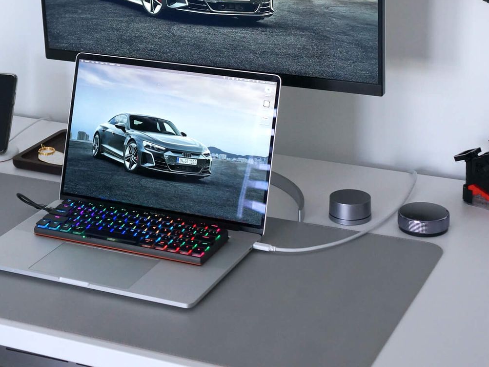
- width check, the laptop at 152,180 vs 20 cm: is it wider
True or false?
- true
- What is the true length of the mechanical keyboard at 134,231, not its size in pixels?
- 26 cm
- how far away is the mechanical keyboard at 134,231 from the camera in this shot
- 205 cm
